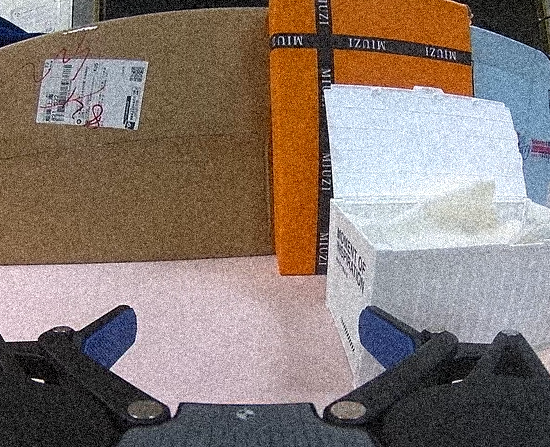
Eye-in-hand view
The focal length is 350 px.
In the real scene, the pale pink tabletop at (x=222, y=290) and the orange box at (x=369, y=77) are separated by twenty-four centimetres, point to point.
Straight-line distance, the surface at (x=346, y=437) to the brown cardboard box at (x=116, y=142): thirty-six centimetres.
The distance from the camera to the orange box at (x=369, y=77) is twenty-nine centimetres.
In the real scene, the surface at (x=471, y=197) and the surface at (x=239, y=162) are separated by twenty-three centimetres, point to point.
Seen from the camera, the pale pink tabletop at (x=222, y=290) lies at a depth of thirty-three centimetres.
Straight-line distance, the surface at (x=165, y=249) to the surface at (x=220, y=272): eight centimetres.
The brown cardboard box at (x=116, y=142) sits thirty-four centimetres from the camera.
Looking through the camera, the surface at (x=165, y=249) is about thirty-nine centimetres away.
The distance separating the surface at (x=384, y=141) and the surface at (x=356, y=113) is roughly three centimetres.
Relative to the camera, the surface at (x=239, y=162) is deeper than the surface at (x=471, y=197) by ten centimetres.
